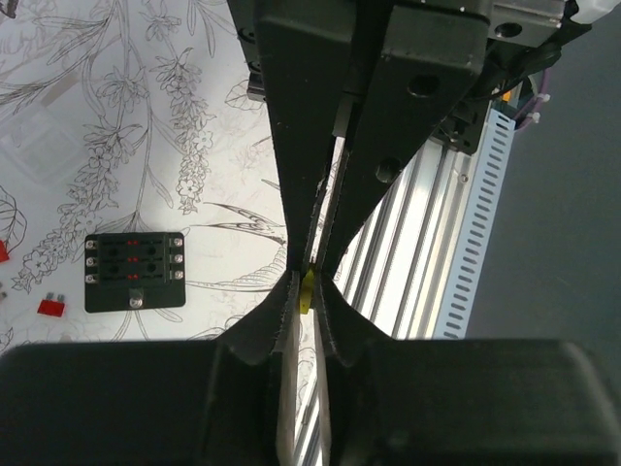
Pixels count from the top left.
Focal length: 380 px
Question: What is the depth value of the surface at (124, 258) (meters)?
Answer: 0.331 m

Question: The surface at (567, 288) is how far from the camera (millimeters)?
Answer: 468 mm

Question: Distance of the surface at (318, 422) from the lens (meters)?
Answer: 0.382 m

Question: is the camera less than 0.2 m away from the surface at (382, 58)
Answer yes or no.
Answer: yes

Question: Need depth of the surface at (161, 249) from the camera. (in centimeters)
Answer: 34.0 cm

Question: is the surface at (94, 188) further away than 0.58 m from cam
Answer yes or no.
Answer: no

